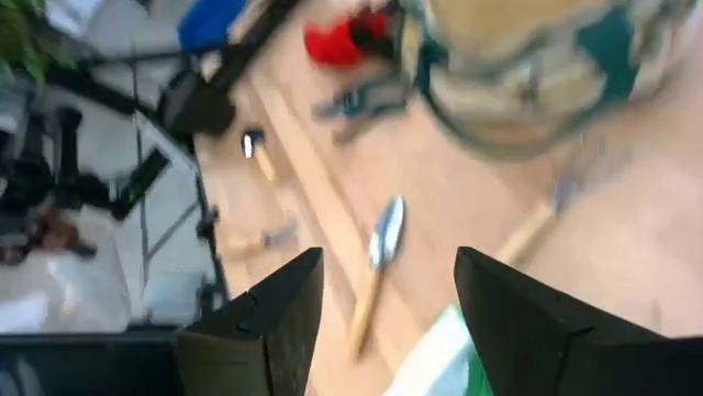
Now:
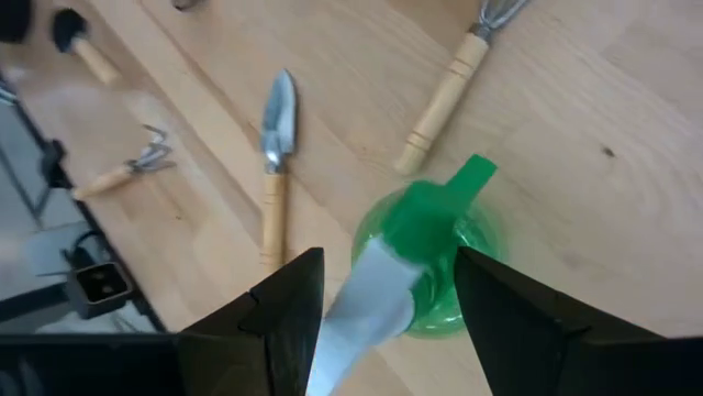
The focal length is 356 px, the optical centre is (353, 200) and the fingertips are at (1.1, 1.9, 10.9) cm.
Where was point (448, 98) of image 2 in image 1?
[518, 244]
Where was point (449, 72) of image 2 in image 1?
[522, 226]
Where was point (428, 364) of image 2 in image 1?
out of view
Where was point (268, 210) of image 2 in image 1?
[362, 299]
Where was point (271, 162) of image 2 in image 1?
[373, 259]
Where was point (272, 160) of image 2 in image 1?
[374, 257]
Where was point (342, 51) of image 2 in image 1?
[445, 192]
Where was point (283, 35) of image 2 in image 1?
[404, 172]
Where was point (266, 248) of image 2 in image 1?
[353, 328]
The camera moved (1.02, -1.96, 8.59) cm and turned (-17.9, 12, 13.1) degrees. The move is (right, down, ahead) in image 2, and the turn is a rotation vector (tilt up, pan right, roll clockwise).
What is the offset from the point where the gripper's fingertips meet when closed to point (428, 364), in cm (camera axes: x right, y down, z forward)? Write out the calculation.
Same point in image 1: out of view, so can't triangulate
Depth by eye ≈ 25.0 cm
Right of the camera = (x − centre x) × depth / focal length = (428 − 353) × 25.0 / 356 = 5.3 cm
Down from the camera = (y − centre y) × depth / focal length = (364 − 200) × 25.0 / 356 = 11.5 cm
From the fingertips = (right, down, depth) − fingertips = (5.3, 11.5, 25.0) − (1.1, 1.9, 10.9) = (4.2, 9.6, 14.1) cm
Would the fingertips close on that exact spot? no
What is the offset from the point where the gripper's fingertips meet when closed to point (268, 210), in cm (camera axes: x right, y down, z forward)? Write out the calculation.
Same point in image 1: (362, 299)
Lens distortion: small
Corrected for the turn = (362, 299) rotated by (17.9, -12, -13.1) degrees = (297, 190)
Parallax in x = 297 − 268 = 29 px
Pixels from centre = 297 − 353 = -56 px
Depth = (focal length × move right − pixels from centre × move ahead) / parallax = (356 × 1.02 − (-56) × 8.59) / 29 = (363.12 − (-481.04)) / 29 = 844.16 / 29 = 29.1 cm
Right of the camera = (x − centre x) × depth / focal length = (268 − 353) × 29.1 / 356 = -6.9 cm
Down from the camera = (y − centre y) × depth / focal length = (210 − 200) × 29.1 / 356 = 0.8 cm
From the fingertips = (right, down, depth) − fingertips = (-6.9, 0.8, 29.1) − (1.1, 1.9, 10.9) = (-8.0, -1.1, 18.2) cm
Would the fingertips close on that exact spot? no
